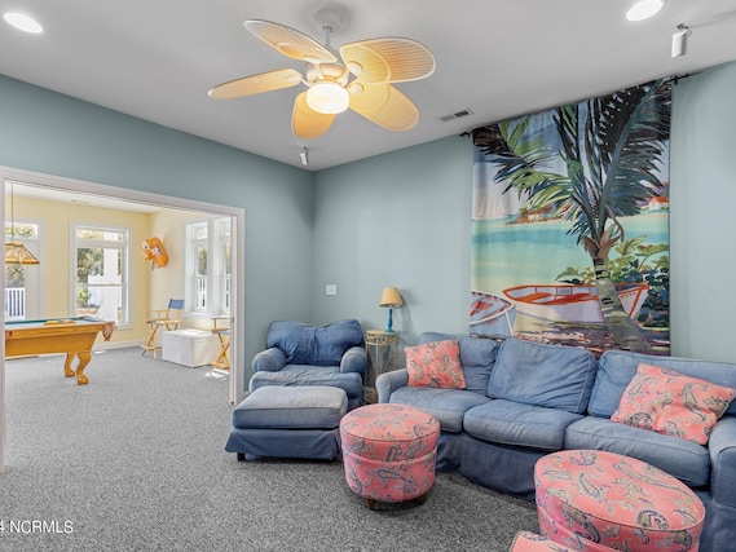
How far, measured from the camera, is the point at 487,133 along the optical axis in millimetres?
3624

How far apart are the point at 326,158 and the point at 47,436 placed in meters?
3.72

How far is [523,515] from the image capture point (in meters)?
2.30

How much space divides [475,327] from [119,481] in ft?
9.60

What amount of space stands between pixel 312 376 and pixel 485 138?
269cm

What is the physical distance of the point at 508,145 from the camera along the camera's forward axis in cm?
349

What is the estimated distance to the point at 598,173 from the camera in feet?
9.97

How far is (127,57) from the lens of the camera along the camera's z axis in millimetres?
2588

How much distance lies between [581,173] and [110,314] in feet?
27.3

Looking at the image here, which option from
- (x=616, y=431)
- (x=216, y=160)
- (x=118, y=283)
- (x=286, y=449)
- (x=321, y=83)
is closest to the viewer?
(x=321, y=83)

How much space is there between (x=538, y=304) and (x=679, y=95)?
176cm

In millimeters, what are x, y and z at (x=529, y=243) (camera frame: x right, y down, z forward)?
(1358, -270, 3354)

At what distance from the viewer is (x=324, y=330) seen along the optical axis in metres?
4.36

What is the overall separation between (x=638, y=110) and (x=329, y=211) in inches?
128

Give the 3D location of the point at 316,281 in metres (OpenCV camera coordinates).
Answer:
(-0.66, 0.07, 5.12)

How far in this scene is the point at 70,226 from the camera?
7254mm

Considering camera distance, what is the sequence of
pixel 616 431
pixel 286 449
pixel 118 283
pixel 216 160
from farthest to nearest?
1. pixel 118 283
2. pixel 216 160
3. pixel 286 449
4. pixel 616 431

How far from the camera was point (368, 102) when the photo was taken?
84.4 inches

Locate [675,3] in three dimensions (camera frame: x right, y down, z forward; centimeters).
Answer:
(157, -139, 203)

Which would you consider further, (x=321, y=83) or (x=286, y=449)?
(x=286, y=449)

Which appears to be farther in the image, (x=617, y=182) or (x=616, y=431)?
(x=617, y=182)

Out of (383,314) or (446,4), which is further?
(383,314)

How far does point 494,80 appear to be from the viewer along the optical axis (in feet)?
9.34
